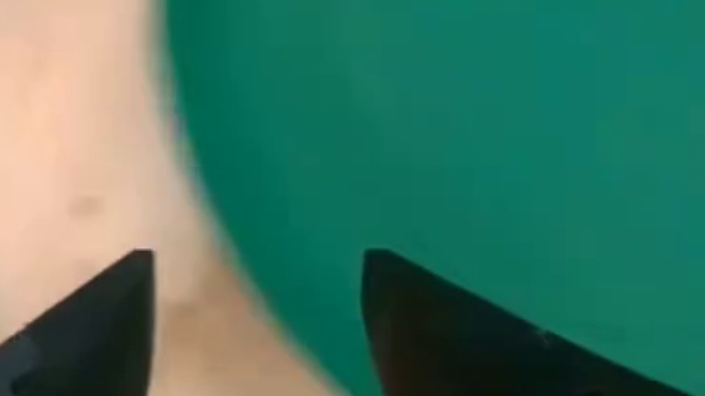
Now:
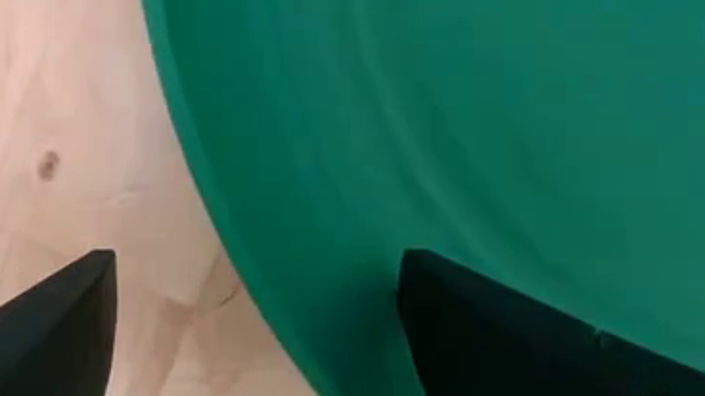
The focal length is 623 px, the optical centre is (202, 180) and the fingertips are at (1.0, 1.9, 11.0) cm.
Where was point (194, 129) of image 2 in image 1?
[197, 162]
